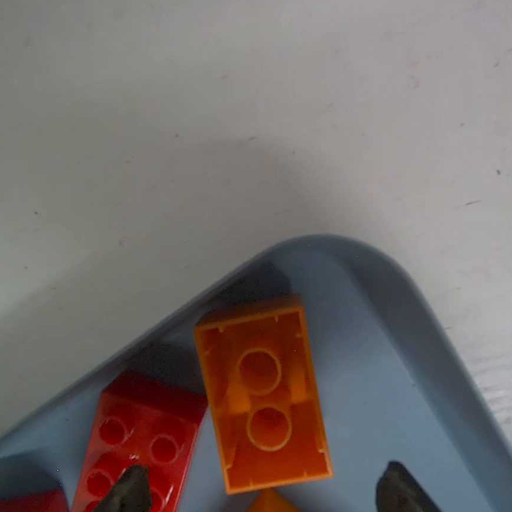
From one end to the other, the orange brick seen at (252,341) is roughly 0.050 m.
The span of the orange brick seen at (252,341) from edge to edge is 0.031 m.
